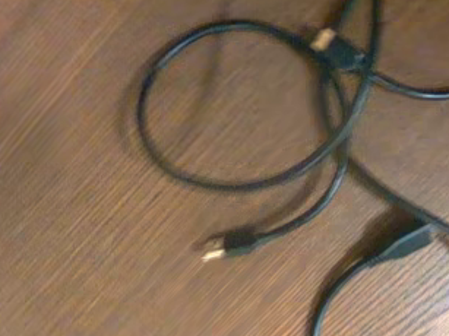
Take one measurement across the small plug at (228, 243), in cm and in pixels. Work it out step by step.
Physical size ≈ 3.5 cm
Edge pixels: (204, 248), (258, 238)
Size in pixels = √((258 - 204)² + (248 - 238)²) = 55 px
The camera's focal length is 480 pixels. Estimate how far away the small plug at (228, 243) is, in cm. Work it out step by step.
Distance = focal length × physical size / size in pixels = 480 × 3.5 / 55 = 30.5 cm
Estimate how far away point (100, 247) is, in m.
0.309
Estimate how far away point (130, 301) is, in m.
0.311
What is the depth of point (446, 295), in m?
0.300
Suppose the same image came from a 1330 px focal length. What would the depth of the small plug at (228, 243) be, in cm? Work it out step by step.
Distance = focal length × physical size / size in pixels = 1330 × 3.5 / 55 = 84.6 cm
